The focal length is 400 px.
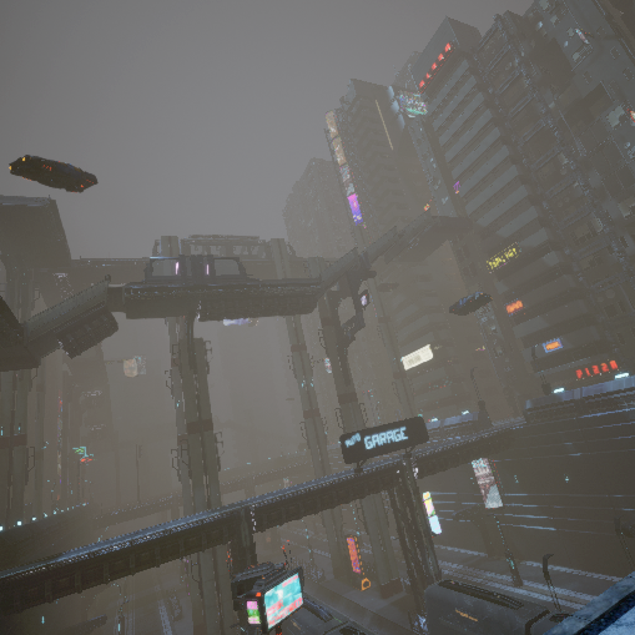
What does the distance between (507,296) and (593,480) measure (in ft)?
77.3

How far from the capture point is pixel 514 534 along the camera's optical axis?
40158 mm

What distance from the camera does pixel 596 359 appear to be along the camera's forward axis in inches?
1571

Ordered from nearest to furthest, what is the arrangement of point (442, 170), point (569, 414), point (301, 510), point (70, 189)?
point (70, 189) < point (301, 510) < point (569, 414) < point (442, 170)

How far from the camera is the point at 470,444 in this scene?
36.3m

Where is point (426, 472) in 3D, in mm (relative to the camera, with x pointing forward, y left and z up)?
(33909, -9221, -12804)

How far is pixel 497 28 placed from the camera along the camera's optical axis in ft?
157

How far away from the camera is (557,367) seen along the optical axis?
43974 mm

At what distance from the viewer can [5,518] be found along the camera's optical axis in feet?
130

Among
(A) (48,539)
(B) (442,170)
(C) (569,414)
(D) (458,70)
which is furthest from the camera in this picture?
(B) (442,170)

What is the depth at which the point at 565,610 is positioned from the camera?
1135 inches

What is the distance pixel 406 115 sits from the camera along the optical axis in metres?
74.2

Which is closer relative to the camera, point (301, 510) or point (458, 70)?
point (301, 510)

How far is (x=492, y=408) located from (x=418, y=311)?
64.8ft

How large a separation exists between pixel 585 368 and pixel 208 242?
51.1 meters

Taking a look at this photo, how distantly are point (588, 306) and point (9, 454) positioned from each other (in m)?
60.5

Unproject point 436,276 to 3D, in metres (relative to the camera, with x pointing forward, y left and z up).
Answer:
(70.20, -21.49, 7.64)

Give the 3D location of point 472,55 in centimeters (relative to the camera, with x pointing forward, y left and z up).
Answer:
(5144, -2138, 3616)

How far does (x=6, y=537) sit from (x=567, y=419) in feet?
138

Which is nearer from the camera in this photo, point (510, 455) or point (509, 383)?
point (510, 455)

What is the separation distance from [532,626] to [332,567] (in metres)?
34.3

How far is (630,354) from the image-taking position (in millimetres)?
39600

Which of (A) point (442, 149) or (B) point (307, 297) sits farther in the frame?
(A) point (442, 149)
